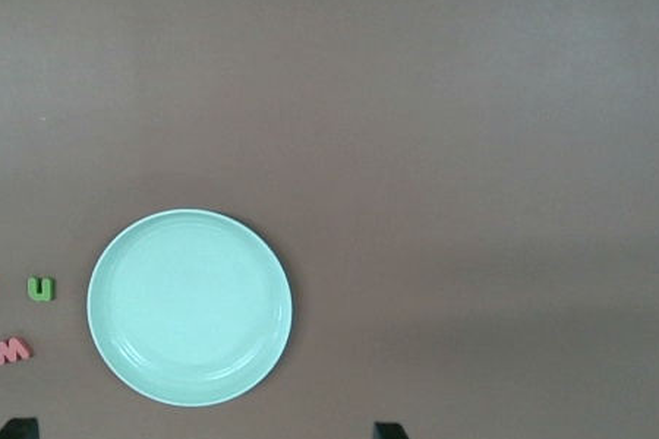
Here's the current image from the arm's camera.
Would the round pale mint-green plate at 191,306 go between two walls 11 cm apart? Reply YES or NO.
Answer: NO.
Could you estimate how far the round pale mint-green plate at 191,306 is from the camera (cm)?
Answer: 56.6
